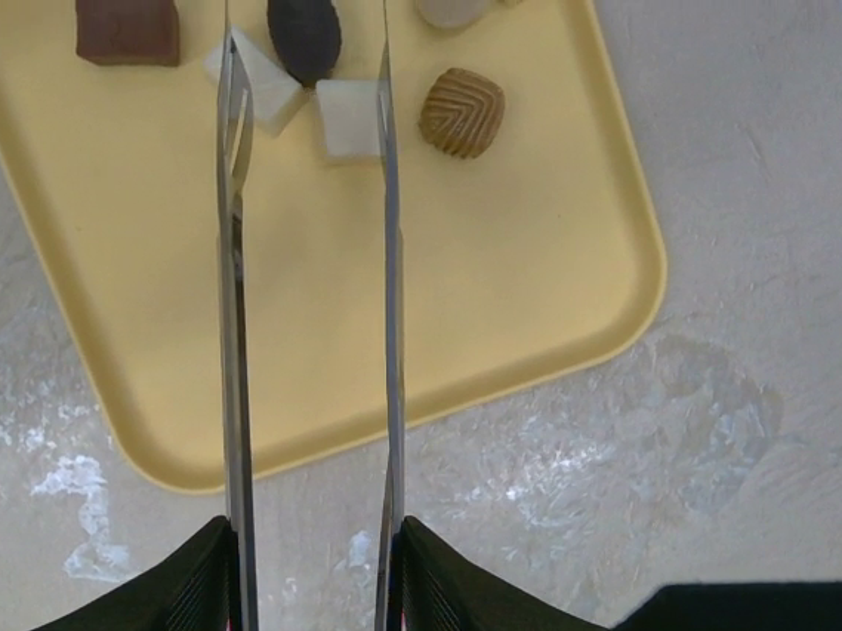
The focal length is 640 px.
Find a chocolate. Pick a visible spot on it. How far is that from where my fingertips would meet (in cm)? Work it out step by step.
Where the fingertips would meet: pixel (316, 522), depth ≈ 14.6 cm
Chocolate: pixel (125, 28), depth ≈ 22.8 cm
Ahead = object depth - fingertip depth = 22.8 - 14.6 = 8.2 cm
Right of the fingertips ≈ -7.0 cm
Down from the fingertips ≈ -15.6 cm
Distance = sqrt(ahead^2 + right^2 + down^2) = sqrt(8.2^2 + (-7.0)^2 + (-15.6)^2) = 19.0 cm
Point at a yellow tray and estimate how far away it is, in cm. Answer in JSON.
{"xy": [534, 245], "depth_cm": 24.6}
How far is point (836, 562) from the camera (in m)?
0.262
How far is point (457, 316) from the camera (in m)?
0.252
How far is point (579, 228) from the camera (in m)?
0.244
